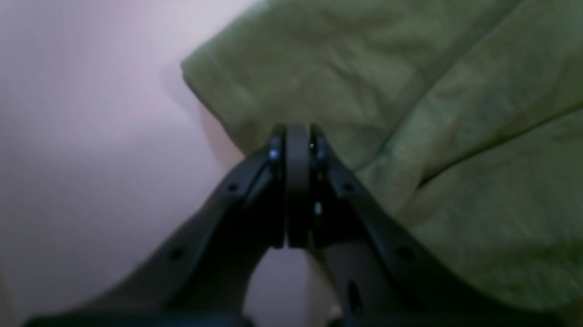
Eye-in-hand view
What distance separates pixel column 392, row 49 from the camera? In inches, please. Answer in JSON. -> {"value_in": 5.2}
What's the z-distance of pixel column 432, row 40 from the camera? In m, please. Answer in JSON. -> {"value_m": 0.131}
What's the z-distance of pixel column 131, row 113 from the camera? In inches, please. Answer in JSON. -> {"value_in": 5.9}
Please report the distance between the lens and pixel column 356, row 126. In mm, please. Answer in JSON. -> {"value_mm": 140}
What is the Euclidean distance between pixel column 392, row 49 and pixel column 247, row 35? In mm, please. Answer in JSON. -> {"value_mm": 67}
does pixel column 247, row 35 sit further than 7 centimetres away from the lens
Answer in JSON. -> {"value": true}
